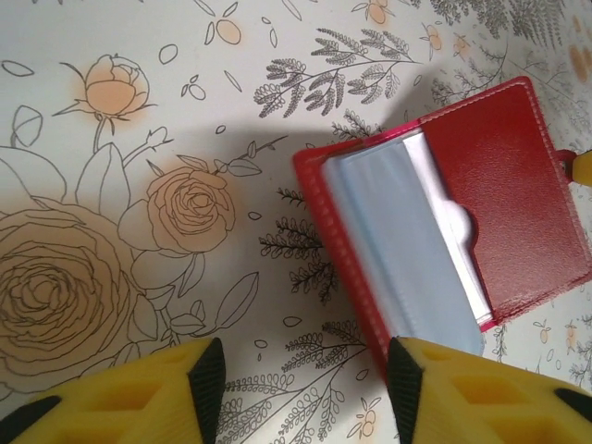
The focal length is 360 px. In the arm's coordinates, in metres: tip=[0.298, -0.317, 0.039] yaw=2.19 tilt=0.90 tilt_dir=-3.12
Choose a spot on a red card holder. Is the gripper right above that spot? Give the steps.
Red card holder: pixel (500, 170)
Spot straight below the gripper: (263, 349)
Gap right in the image: about 0.099 m
Gap up in the image: about 0.070 m
Image right, in the arm's axes = (cos(yaw), sin(yaw)) = (cos(2.19), sin(2.19)) = (-0.580, 0.814)
Image up, in the arm's axes = (-sin(yaw), cos(yaw)) = (-0.814, -0.580)
Move = gap right * image right + gap up * image up = 0.099 * (-0.580, 0.814) + 0.070 * (-0.814, -0.580) = (-0.114, 0.040) m
New position = tip + move = (0.298, -0.317) + (-0.114, 0.040) = (0.184, -0.277) m
Length of the move = sqrt((-0.114)^2 + 0.040^2) = 0.121 m
Lined up (within 0.02 m)? 0.121 >= 0.02, so no
